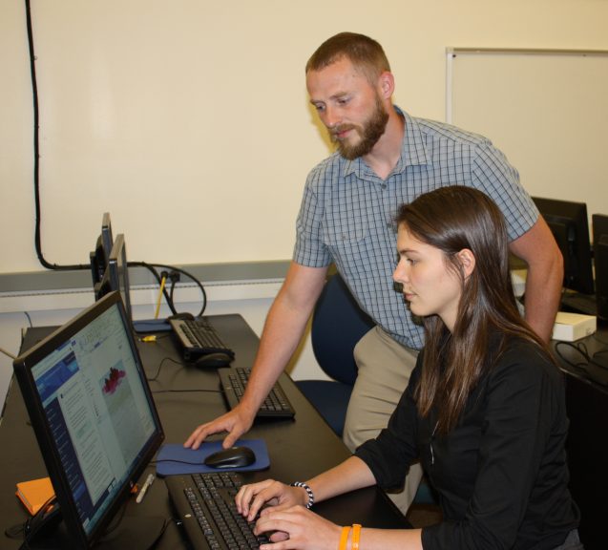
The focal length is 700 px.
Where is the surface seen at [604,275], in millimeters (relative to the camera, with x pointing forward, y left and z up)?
(2568, -1103, -2)

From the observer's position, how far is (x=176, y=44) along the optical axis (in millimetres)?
2988

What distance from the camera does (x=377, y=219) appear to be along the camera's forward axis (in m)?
2.11

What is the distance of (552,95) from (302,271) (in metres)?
1.99

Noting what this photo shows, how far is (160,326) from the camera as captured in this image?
274cm

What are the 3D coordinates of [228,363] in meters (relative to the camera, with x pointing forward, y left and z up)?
(2.25, 0.24, -0.28)

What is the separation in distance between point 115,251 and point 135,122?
3.86 feet

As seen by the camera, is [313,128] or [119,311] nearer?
[119,311]

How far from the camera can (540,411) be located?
48.4 inches

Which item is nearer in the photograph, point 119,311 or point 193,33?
point 119,311

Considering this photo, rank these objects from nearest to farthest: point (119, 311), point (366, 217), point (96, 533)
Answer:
point (96, 533) → point (119, 311) → point (366, 217)

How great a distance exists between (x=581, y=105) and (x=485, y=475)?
2.79 meters

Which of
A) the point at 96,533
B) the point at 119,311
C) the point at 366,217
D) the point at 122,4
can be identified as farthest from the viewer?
the point at 122,4

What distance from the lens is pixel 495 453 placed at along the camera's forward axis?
1.21 meters

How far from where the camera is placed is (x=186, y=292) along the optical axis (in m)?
3.16

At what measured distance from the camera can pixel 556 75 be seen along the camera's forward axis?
3.43 metres

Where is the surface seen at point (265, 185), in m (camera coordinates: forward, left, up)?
(3.20, 0.17, 0.41)

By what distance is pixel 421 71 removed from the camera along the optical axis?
3.29 metres

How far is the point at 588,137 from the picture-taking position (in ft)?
11.6

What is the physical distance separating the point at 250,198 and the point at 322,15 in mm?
871

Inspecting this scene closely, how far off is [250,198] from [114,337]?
1.94 m

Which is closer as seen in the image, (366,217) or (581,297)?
(366,217)

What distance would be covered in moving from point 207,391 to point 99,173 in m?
1.39
